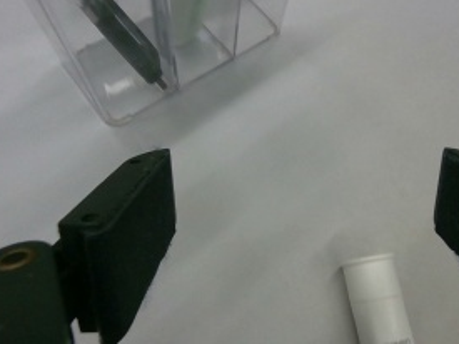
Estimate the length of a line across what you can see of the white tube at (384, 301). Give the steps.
True size ≈ 2.2 cm
Opposite edges: (353, 308), (402, 297)
Size in the image = √((402 - 353)² + (308 - 297)²) = 50 px
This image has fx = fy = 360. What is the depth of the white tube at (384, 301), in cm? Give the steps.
Depth = focal length × true size / size in the image = 360 × 2.2 / 50 = 15.8 cm
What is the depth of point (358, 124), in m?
0.225
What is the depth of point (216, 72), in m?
0.226
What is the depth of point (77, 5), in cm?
12.5
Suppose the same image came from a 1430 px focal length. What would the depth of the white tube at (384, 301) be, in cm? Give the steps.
Depth = focal length × true size / size in the image = 1430 × 2.2 / 50 = 62.9 cm
